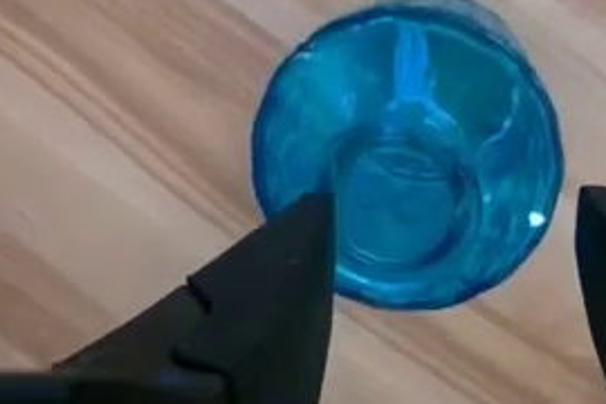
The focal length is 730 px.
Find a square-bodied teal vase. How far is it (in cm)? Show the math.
Pixel: (407, 126)
Edges: (309, 39), (520, 263)
Size in the image = sqrt((520 - 309)^2 + (263 - 39)^2) = 308 px
Actual size ≈ 5.4 cm
Depth = focal length * actual size / size in the image = 730 * 5.4 / 308 = 12.8 cm
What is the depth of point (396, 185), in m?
0.124
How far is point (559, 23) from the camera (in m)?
0.218
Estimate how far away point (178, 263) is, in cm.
24.6
